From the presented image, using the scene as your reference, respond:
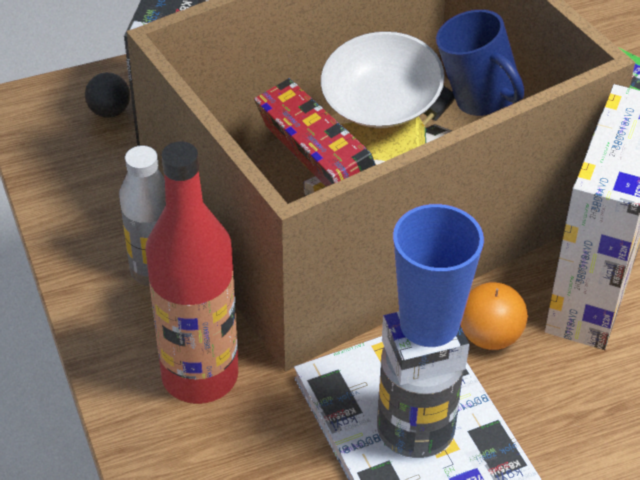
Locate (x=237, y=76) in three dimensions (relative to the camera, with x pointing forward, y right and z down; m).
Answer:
(1.531, -0.088, -0.174)

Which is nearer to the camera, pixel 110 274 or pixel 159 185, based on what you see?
pixel 159 185

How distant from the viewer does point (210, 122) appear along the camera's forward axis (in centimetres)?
133.5

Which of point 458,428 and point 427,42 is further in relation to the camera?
point 427,42

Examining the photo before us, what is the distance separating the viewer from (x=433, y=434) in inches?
51.06

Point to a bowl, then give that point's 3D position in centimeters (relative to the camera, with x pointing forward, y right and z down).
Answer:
(382, 79), at (148.8, 6.5, -16.6)

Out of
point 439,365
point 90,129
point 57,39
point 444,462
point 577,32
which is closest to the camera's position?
point 439,365

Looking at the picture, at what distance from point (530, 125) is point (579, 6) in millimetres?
487

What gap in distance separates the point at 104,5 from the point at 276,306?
1.649m

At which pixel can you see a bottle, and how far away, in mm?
(141, 206), 1402 mm

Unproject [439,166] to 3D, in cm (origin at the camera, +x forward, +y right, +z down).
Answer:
(133.0, 11.1, -6.8)

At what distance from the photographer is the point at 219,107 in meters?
1.547

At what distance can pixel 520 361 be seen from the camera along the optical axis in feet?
4.679

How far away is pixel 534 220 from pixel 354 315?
0.222 m

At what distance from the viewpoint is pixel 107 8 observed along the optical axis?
112.74 inches

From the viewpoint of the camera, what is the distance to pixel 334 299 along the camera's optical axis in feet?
4.524

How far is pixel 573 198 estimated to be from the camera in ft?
4.278

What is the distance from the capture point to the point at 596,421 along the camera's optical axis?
1.378 meters

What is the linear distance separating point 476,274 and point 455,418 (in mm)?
227
